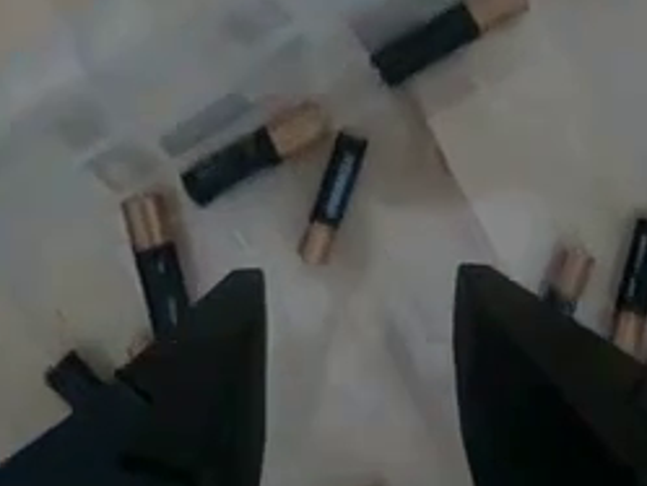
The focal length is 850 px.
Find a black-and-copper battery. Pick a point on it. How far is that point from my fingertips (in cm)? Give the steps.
Where the fingertips would meet: at (348, 292), depth ≈ 10.9 cm
Black-and-copper battery: at (297, 128), depth ≈ 26.0 cm
Forward = object depth − fingertip depth = 26.0 − 10.9 = 15.1 cm
Right of the fingertips ≈ -0.1 cm
Down from the fingertips ≈ -2.5 cm
Distance = √(forward² + right² + down²) = √(15.1² + (-0.1)² + (-2.5)²) = 15.3 cm
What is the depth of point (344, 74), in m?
0.265
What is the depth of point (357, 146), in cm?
26.0
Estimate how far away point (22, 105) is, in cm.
12.7
